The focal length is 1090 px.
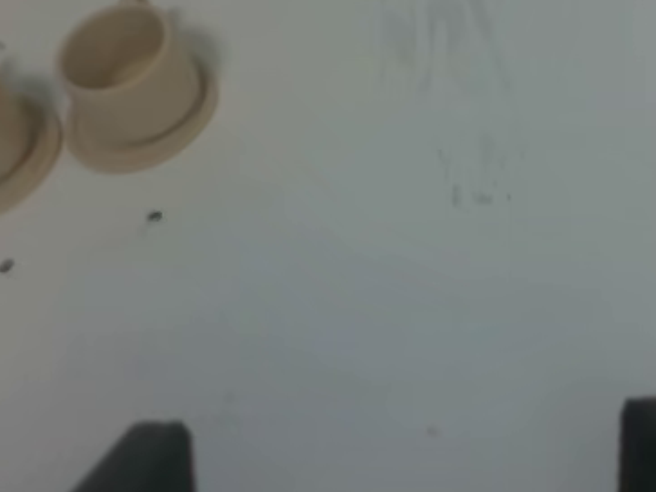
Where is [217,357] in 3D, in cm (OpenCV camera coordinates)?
(-4.7, 4.8, 47.7)

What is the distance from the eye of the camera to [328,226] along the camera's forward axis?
0.50m

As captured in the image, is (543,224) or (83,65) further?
(83,65)

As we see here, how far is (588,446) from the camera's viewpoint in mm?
412

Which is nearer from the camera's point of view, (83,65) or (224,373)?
(224,373)

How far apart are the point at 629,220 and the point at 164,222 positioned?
21.6 cm

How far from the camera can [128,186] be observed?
54.6 centimetres

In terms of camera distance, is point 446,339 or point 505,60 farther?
point 505,60

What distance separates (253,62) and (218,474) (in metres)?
0.23

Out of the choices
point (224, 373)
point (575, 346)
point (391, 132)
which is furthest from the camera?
point (391, 132)

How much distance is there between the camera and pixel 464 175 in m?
0.50

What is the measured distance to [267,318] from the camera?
0.48 m

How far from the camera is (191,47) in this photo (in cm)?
59.4

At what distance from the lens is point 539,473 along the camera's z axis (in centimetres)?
41.1

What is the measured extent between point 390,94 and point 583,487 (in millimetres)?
222

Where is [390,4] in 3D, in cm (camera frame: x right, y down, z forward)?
(3.3, -12.9, 57.9)

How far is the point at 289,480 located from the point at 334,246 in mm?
110

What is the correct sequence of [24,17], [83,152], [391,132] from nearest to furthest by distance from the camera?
[391,132] < [83,152] < [24,17]

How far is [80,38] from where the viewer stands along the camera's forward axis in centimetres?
52.5

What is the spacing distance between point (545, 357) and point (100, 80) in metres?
0.26

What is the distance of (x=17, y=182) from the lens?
0.56 meters

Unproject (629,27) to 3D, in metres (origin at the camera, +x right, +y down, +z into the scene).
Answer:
(0.148, -0.107, 0.529)

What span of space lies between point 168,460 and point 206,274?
0.40 m
